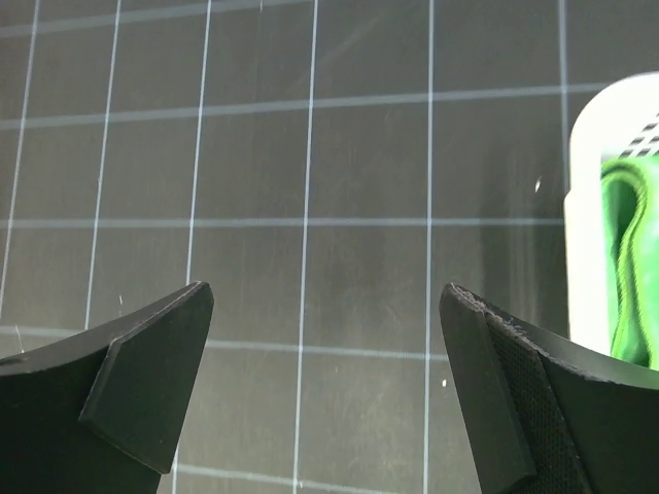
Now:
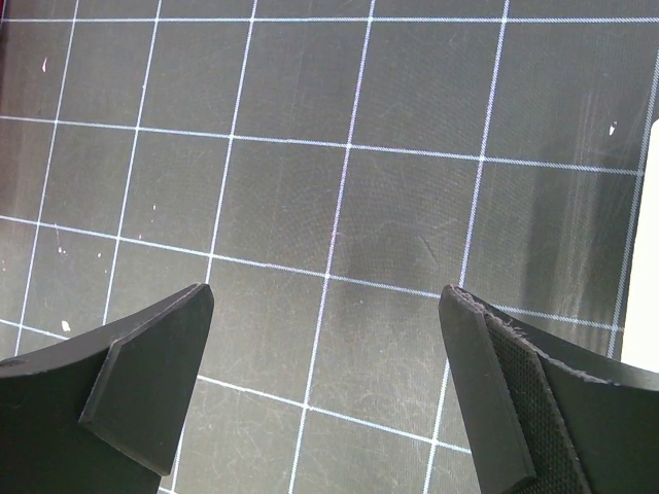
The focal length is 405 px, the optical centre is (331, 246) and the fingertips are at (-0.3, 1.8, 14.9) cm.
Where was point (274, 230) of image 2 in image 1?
[243, 309]
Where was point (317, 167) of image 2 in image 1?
[278, 245]
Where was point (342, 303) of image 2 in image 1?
[318, 372]
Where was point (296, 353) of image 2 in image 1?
[279, 429]
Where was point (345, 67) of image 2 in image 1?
[293, 149]
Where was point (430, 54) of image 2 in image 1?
[369, 131]
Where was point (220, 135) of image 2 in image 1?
[181, 222]
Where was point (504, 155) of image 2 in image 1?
[449, 216]
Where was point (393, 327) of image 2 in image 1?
[371, 391]
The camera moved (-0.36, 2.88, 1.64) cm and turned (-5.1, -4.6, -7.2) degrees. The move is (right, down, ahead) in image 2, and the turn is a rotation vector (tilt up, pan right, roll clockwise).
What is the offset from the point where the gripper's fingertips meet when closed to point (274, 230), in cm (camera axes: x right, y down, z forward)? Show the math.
In image 1: (243, 309)
Lens distortion: small
With the camera's turn undone = (243, 309) rotated by (5.1, 4.6, 7.2) degrees = (272, 263)
Disparity in y = 263 - 230 = 33 px
Pixels from centre = 263 - 246 = 17 px
Depth = (focal length * move down - pixels from centre * move ahead) / disparity = (405 * 2.88 - 17 * 1.64) / 33 = (1166.4 - 27.88) / 33 = 1138.52 / 33 = 34.5 cm
Right of the camera = (x - centre x) * depth / focal length = (274 - 331) * 34.5 / 405 = -4.9 cm
Down from the camera = (y - centre y) * depth / focal length = (230 - 246) * 34.5 / 405 = -1.4 cm
From the fingertips = (right, down, depth) - fingertips = (-4.9, -1.4, 34.5) - (-0.3, 1.8, 14.9) = (-4.6, -3.2, 19.6) cm
Would the fingertips close on that exact spot? no
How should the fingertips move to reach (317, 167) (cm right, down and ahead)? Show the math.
In image 1: (278, 245)
Lens distortion: small
With the camera's turn undone = (278, 245) rotated by (5.1, 4.6, 7.2) degrees = (313, 204)
Disparity in y = 204 - 167 = 37 px
Pixels from centre = 204 - 246 = -42 px
Depth = (focal length * move down - pixels from centre * move ahead) / disparity = (405 * 2.88 - (-42) * 1.64) / 37 = (1166.4 - (-68.88)) / 37 = 1235.28 / 37 = 33.4 cm
Right of the camera = (x - centre x) * depth / focal length = (317 - 331) * 33.4 / 405 = -1.2 cm
Down from the camera = (y - centre y) * depth / focal length = (167 - 246) * 33.4 / 405 = -6.5 cm
From the fingertips = (right, down, depth) - fingertips = (-1.2, -6.5, 33.4) - (-0.3, 1.8, 14.9) = (-0.9, -8.3, 18.5) cm
Would the fingertips close on that exact spot? no
